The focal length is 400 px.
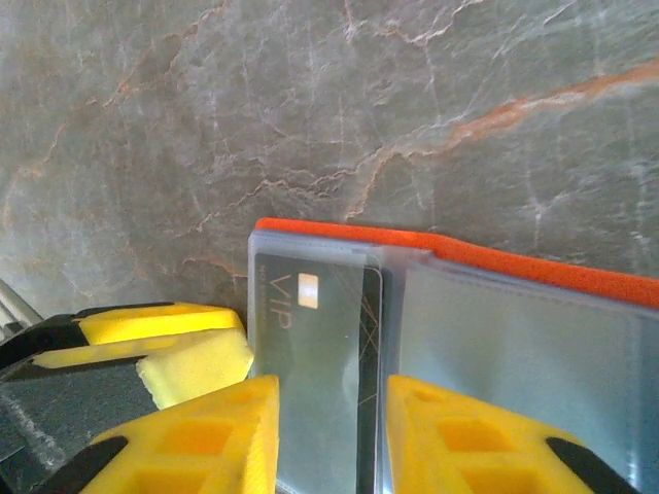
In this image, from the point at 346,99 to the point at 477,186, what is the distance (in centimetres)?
5.2

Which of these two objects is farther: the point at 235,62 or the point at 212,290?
the point at 212,290

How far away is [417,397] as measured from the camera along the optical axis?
7.9cm

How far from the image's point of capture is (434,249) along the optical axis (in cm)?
11.6

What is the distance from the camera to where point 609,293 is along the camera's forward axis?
90mm

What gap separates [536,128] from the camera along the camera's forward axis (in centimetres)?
9.7

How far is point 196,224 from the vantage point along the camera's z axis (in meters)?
0.188

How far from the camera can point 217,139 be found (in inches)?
6.76

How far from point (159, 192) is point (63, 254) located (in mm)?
147

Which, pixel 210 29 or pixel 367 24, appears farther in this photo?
pixel 210 29

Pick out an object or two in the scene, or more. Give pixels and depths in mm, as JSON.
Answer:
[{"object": "card", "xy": [314, 350], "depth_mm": 133}]

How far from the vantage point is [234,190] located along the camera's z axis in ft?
0.553

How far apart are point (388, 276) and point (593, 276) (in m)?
0.050

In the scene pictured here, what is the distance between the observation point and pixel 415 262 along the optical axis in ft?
0.371

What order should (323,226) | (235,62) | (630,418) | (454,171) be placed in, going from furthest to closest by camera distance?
1. (235,62)
2. (323,226)
3. (454,171)
4. (630,418)

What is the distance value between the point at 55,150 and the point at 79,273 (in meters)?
0.090

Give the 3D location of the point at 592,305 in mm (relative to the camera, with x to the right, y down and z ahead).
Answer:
(58, 14, 89)

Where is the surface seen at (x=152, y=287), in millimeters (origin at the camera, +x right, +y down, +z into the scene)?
(-99, 24, 219)
